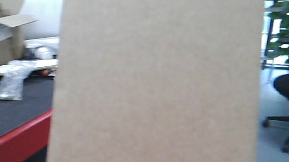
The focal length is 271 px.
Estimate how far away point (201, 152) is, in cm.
7.1
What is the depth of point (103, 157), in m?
0.07
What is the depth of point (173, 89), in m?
0.07
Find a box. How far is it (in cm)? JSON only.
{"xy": [150, 136], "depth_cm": 7.1}
